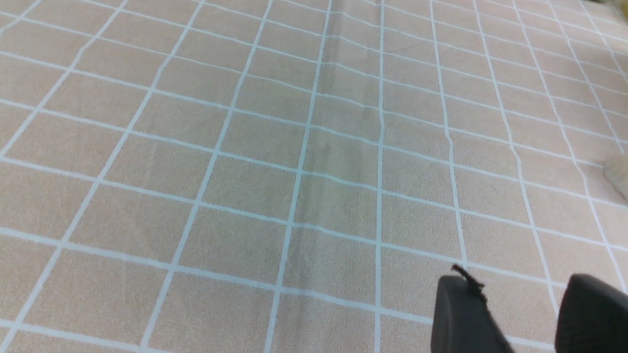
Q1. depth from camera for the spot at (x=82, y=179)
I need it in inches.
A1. 9.9in.

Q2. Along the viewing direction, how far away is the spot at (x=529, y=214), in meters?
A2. 0.317m.

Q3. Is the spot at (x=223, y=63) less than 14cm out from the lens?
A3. No.

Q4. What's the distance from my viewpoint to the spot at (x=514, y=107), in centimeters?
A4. 40.9cm.

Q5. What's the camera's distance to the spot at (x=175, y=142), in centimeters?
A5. 28.4cm.

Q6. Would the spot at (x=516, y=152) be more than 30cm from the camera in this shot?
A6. Yes.

